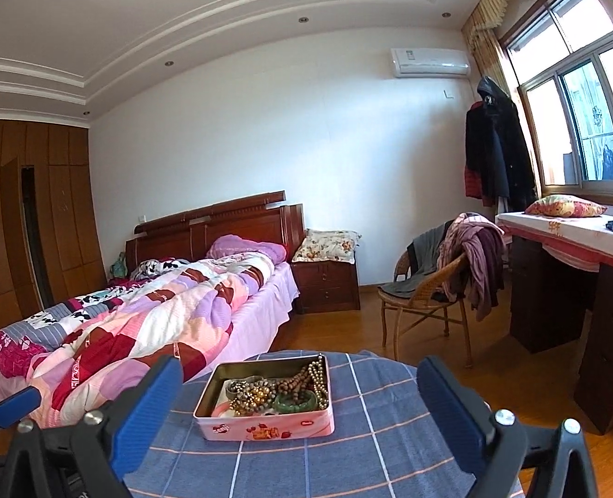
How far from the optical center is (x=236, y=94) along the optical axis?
258.5cm

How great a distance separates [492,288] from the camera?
104.4cm

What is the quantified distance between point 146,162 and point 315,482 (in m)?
3.44

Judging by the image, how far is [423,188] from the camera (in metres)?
2.46

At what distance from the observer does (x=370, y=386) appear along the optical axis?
41.3cm

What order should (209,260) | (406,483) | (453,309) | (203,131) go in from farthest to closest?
1. (203,131)
2. (209,260)
3. (453,309)
4. (406,483)

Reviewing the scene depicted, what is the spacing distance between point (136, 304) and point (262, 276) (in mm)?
830

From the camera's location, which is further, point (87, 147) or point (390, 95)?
point (87, 147)

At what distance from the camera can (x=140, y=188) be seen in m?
2.87

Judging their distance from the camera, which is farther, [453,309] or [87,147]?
[87,147]

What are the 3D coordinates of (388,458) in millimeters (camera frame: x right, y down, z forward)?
(102, 248, 260)

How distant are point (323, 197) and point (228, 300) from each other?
1.60 metres

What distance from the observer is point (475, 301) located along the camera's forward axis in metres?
1.05

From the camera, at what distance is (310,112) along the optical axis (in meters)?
2.51

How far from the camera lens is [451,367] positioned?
1.27 metres

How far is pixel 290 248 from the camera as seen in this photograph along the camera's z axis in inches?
95.56

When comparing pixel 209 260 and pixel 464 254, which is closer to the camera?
pixel 464 254

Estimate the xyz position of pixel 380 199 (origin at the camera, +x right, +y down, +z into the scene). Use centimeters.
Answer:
(68.4, -46.0, 253.1)

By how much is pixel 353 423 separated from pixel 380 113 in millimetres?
2669

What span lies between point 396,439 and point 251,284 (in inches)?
54.84

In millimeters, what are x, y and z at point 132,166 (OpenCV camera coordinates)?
(-2075, -1050, 2856)

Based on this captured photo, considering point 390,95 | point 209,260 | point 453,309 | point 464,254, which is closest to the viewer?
point 464,254

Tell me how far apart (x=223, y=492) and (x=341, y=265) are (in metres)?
2.08
